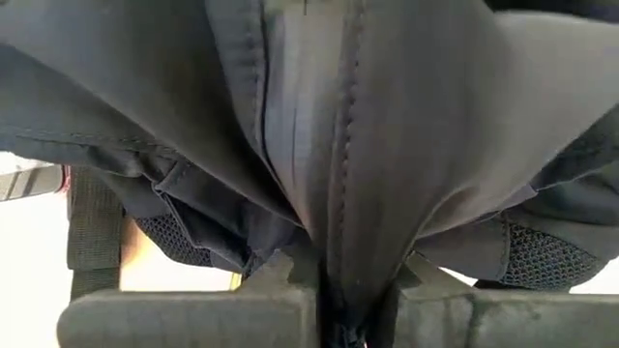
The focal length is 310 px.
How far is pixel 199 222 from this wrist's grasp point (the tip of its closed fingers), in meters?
0.055

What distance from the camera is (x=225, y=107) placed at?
0.086 m

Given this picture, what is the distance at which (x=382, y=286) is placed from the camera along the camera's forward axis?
0.207 feet

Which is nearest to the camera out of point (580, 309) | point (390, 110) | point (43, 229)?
point (580, 309)

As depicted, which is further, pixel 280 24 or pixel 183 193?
pixel 183 193

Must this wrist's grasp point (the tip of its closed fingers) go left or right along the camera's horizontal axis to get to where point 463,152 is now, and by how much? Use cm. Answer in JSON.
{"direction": "right", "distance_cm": 2.6}

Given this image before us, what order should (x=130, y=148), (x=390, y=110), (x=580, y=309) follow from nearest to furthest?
(x=580, y=309), (x=390, y=110), (x=130, y=148)

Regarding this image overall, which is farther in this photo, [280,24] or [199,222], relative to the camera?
[199,222]

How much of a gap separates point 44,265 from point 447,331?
0.238 metres

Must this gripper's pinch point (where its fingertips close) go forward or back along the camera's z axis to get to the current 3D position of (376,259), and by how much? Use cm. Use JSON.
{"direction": "back", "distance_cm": 4.0}

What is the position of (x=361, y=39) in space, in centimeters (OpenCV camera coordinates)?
(1.1, -2.6, 6.1)

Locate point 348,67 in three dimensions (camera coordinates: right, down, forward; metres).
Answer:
(0.008, -0.021, 0.062)

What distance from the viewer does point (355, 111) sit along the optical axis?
63 mm

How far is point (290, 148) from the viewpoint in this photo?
0.071 m

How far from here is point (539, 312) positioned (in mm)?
34

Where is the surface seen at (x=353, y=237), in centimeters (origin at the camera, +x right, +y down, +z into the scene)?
(1.0, 1.4, 6.7)

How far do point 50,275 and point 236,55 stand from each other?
0.203 m

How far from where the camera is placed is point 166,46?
0.270 feet

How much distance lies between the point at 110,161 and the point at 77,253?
0.099 m

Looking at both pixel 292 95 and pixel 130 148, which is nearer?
pixel 292 95

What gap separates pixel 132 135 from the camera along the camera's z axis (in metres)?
0.101

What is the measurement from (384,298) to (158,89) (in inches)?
3.08

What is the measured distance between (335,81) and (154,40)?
52 millimetres

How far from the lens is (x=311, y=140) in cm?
6.8

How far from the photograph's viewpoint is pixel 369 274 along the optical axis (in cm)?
6.6

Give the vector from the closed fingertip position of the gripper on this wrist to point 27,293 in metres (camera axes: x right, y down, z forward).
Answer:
(-0.178, 0.053, 0.076)
